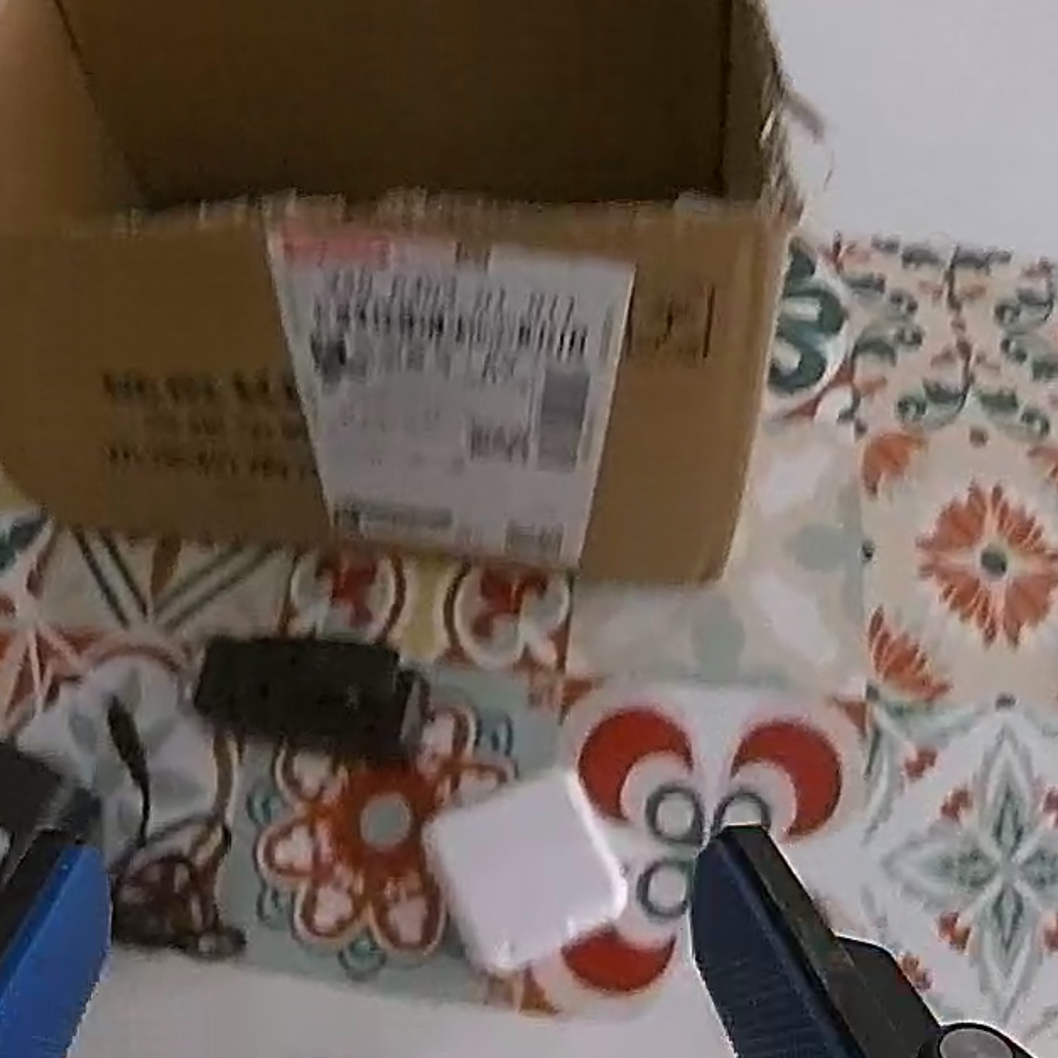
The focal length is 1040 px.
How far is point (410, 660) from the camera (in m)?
0.318
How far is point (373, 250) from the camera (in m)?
0.200
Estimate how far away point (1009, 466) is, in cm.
31.1
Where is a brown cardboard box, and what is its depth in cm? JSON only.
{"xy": [191, 97], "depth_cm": 34.3}
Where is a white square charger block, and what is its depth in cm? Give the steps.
Location: (529, 866)
Endpoints: (449, 904), (606, 837)
Size in the image = √((606 - 449)² + (904 - 837)²) = 171 px
Actual size ≈ 4.3 cm
Depth = focal length × actual size / size in the image = 1040 × 4.3 / 171 = 26.2 cm
